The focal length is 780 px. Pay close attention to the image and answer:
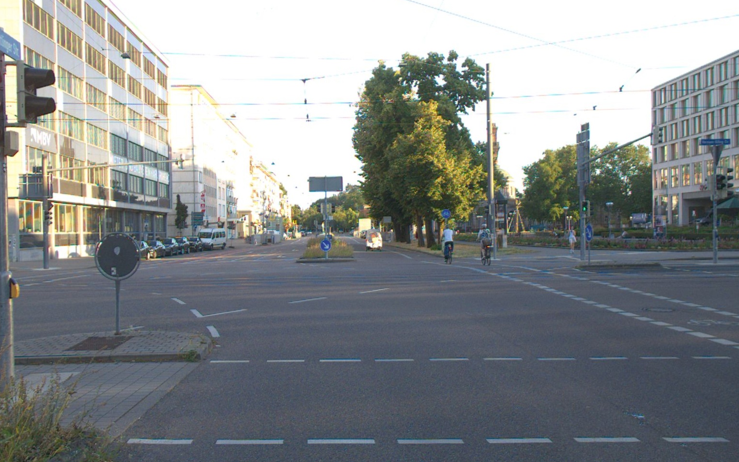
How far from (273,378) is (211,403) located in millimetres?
1436

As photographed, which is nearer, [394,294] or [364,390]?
[364,390]

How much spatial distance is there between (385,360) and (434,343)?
1747 millimetres

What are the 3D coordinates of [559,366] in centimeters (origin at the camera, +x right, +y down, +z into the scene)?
(228, 155, 941)

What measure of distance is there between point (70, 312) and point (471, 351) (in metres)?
9.58

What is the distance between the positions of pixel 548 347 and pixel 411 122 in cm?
5798

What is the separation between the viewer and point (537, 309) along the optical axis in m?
15.8

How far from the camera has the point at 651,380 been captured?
8557 millimetres

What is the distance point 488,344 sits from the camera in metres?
11.2

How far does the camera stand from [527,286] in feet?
67.6

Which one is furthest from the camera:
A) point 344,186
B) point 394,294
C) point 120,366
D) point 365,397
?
point 344,186

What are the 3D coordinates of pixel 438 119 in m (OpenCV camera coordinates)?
(5.24, -8.14, 59.57)

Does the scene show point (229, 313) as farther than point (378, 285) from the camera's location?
No

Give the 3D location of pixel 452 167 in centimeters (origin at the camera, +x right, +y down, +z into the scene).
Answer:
(607, -447, 5732)

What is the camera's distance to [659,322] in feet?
44.6

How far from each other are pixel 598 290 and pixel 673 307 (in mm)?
3498

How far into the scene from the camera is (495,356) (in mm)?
10074

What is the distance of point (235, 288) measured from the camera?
21882mm

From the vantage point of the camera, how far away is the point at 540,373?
29.3ft

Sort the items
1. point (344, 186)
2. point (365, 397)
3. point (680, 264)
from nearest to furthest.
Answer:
1. point (365, 397)
2. point (680, 264)
3. point (344, 186)

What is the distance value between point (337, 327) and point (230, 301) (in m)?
5.40

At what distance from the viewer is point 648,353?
1035cm

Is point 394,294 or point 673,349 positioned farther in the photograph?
point 394,294
